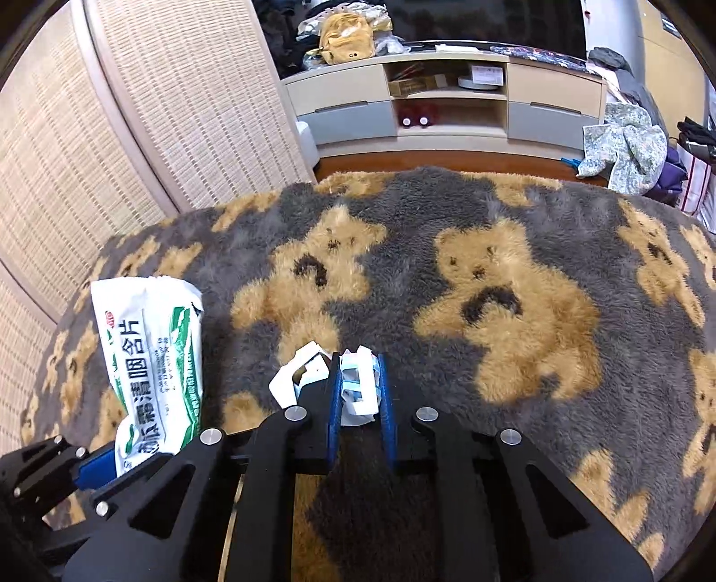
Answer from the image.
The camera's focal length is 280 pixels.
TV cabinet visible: yep
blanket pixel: (492, 291)
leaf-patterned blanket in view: nope
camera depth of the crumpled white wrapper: 10.7 cm
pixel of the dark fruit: not in frame
